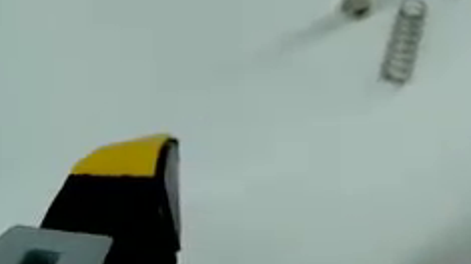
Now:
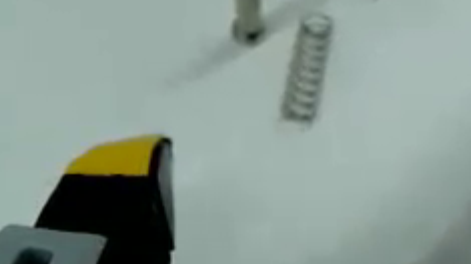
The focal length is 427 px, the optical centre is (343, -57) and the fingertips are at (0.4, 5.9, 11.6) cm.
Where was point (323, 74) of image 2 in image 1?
[416, 47]
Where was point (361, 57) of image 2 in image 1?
[447, 40]
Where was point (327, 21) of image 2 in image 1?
[422, 5]
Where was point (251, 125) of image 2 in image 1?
[354, 83]
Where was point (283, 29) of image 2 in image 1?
[384, 10]
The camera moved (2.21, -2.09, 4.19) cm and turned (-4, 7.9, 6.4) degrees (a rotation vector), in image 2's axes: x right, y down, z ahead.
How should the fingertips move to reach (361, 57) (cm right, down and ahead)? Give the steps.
In image 1: (447, 40)
Lens distortion: small
Corrected for the turn = (447, 40) rotated by (4, -7.9, -6.4) degrees = (394, -1)
Parallax in y = -1 − 57 = -58 px
Pixels from centre = -1 − (-57) = 56 px
Depth = (focal length × move down − pixels from centre × move ahead) / parallax = (427 × (-2.09) − 56 × 4.19) / (-58) = (-892.43 − 234.64) / (-58) = -1127.07 / (-58) = 19.4 cm
Right of the camera = (x − centre x) × depth / focal length = (361 − 343) × 19.4 / 427 = 0.8 cm
Down from the camera = (y − centre y) × depth / focal length = (57 − (-57)) × 19.4 / 427 = 5.2 cm
Offset = (right, down, depth) − fingertips = (0.8, 5.2, 19.4) − (0.4, 5.9, 11.6) = (0.4, -0.7, 7.8) cm
Between the fingers? no
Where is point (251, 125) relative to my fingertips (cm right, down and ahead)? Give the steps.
In image 1: (354, 83)
Lens distortion: too large to triangulate
Estimated depth ≈ 16.7 cm
Right of the camera ≈ -3.9 cm
Down from the camera ≈ 7.7 cm
Offset = (right, down, depth) − fingertips = (-3.9, 7.7, 16.7) − (0.4, 5.9, 11.6) = (-4.3, 1.8, 5.1) cm
Between the fingers? no
